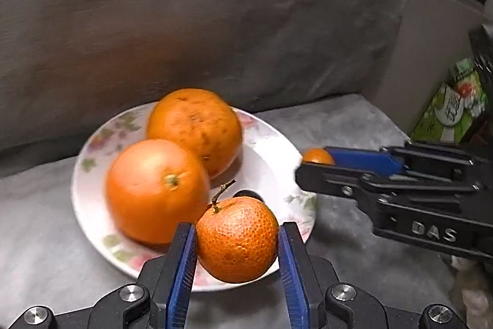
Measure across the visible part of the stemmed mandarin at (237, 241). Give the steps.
True size ~ 3.6 cm
Edges: (236, 194), (238, 284)
Size in the image = sqrt((238 - 236)**2 + (284 - 194)**2) = 90 px
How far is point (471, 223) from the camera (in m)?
0.10
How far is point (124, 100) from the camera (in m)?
0.25
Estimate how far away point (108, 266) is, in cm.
19.4
